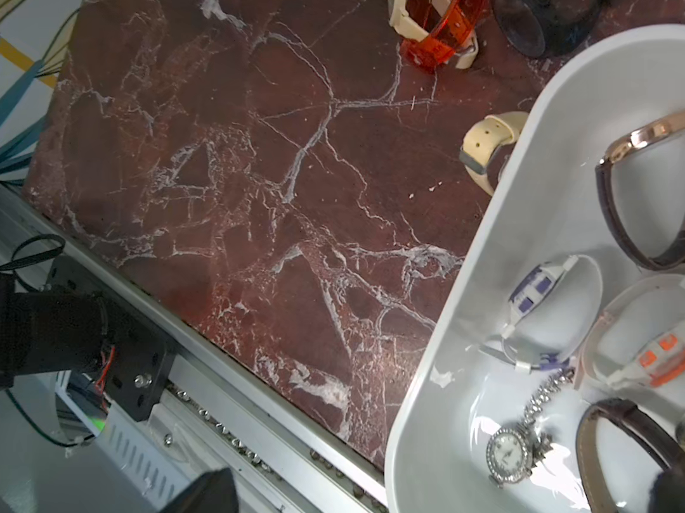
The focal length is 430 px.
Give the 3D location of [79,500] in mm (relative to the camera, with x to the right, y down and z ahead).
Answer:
(-229, 206, 451)

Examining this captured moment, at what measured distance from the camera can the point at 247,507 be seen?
0.334 m

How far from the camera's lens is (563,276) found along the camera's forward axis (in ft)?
0.661

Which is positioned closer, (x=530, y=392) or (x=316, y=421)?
(x=530, y=392)

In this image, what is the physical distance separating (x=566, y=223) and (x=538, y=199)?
0.032 m

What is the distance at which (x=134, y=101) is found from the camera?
1.562 ft

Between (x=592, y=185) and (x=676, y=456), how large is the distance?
0.421ft

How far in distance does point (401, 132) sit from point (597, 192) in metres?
0.135

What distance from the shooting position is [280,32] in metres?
0.369

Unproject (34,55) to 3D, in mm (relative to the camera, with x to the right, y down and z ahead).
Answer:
(-368, -233, 618)

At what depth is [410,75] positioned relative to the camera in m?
0.291

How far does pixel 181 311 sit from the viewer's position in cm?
40.5

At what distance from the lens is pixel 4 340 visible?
14.21 inches

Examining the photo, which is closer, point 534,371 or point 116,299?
point 534,371

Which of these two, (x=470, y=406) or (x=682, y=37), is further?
(x=470, y=406)

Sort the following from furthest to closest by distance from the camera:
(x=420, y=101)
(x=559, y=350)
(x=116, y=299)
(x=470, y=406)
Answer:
(x=116, y=299) > (x=420, y=101) > (x=470, y=406) > (x=559, y=350)

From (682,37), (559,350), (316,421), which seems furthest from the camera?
(316,421)

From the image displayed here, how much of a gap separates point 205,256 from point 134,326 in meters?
0.088

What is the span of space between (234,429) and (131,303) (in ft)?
0.532

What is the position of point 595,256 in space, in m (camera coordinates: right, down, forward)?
(0.136, 0.000, 0.208)

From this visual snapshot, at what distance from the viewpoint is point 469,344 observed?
21.2 cm

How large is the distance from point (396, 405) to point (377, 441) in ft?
0.086

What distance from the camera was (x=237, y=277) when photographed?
14.56 inches
